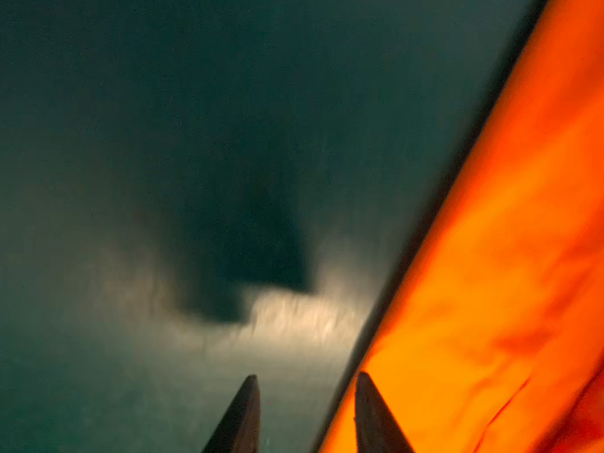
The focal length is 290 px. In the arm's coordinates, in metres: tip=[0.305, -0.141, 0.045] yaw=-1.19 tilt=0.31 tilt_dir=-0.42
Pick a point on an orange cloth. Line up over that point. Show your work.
Orange cloth: at (549, 340)
Going straight down, the gripper lands at: (288, 316)
Offset right in the image ≈ 0.142 m
Offset up in the image ≈ -0.033 m
Image right, in the arm's axes = (cos(yaw), sin(yaw)) = (cos(-1.19), sin(-1.19)) = (0.372, -0.928)
Image up, in the arm's axes = (-sin(yaw), cos(yaw)) = (0.928, 0.372)
Move = offset right × image right + offset up × image up = 0.142 × (0.372, -0.928) + (-0.033) × (0.928, 0.372) = (0.022, -0.144) m
New position = tip + move = (0.305, -0.141) + (0.022, -0.144) = (0.327, -0.285) m
Distance to move = √(0.022² + (-0.144)²) = 0.146 m
Lined up to begin with (within 0.02 m)? 0.146 ≥ 0.02, so no
